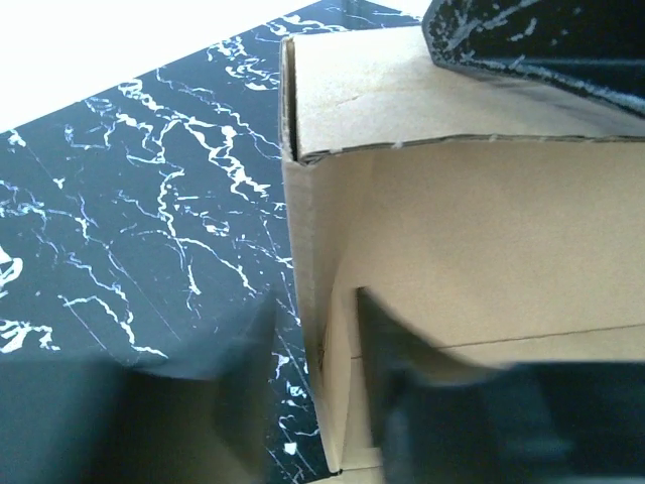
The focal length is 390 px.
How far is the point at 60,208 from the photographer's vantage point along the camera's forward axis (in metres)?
0.330

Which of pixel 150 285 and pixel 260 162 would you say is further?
pixel 260 162

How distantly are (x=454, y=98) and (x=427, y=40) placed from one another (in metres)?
0.018

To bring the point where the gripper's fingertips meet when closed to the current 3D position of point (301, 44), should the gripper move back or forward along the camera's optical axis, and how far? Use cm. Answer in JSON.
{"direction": "back", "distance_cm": 4.7}

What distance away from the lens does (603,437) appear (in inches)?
1.19

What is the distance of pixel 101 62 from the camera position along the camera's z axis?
0.472 m

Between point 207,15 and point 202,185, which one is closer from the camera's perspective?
point 202,185

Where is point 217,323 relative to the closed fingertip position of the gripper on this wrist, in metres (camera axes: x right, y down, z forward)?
(-0.067, 0.031, 0.104)

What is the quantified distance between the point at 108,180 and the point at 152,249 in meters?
0.104

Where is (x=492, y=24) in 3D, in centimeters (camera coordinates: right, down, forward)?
(3.2, -4.2, 7.4)

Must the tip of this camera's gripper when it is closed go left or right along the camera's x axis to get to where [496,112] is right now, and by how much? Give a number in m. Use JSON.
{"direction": "right", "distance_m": 0.035}

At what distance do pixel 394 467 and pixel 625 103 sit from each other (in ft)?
0.242

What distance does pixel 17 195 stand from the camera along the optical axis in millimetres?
343

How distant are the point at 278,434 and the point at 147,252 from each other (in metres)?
0.168

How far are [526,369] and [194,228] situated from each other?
0.984 feet

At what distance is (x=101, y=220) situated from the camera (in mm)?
318

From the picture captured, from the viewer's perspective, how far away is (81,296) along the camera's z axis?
0.271 metres

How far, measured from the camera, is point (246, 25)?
0.559 m

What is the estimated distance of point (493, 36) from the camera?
0.076 metres

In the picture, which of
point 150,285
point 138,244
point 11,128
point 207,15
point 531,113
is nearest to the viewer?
point 531,113

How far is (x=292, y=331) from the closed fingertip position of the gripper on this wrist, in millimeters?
104

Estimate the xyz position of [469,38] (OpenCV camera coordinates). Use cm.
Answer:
(3.0, -4.2, 8.0)

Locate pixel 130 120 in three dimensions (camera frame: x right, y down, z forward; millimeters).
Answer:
(-204, -132, 412)

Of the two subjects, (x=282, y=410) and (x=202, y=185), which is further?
(x=202, y=185)

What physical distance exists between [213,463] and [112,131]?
425 millimetres

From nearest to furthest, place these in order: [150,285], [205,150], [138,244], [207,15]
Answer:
1. [150,285]
2. [138,244]
3. [205,150]
4. [207,15]

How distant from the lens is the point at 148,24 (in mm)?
487
